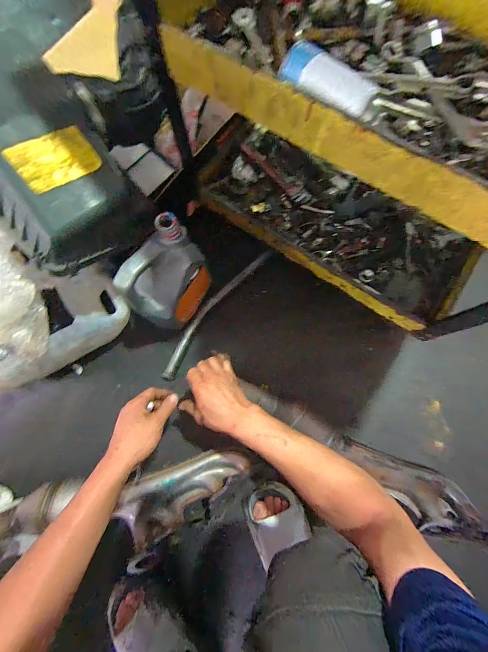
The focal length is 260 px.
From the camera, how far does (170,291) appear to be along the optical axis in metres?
0.551

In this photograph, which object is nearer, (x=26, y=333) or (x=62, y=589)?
(x=62, y=589)

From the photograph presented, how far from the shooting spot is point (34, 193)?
0.368 metres

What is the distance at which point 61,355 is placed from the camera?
0.595 m

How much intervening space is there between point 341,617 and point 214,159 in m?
0.853

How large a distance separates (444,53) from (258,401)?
2.170 feet

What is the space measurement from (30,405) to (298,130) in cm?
85.9

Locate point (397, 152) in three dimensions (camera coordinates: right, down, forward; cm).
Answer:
(18.8, -21.2, 31.4)

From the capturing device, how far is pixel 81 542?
0.320 metres

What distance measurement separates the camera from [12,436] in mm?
668

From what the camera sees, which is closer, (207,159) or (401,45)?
(401,45)

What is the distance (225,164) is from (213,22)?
0.850 feet

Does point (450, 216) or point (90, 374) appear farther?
point (90, 374)

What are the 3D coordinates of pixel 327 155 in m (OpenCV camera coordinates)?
(0.120, -0.245, 0.368)

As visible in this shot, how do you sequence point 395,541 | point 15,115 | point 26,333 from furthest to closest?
point 26,333
point 15,115
point 395,541

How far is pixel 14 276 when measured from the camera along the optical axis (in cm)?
56.6

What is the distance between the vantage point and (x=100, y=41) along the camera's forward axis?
75.8 cm

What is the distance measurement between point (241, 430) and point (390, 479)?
0.399 m

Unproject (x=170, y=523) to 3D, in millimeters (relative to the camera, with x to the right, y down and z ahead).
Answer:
(-161, 432, 561)

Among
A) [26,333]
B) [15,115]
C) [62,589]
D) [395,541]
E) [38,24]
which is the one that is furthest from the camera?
[38,24]

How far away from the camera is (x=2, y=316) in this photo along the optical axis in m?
0.510

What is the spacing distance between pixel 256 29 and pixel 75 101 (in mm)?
320

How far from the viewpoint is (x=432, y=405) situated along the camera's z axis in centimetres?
67.1
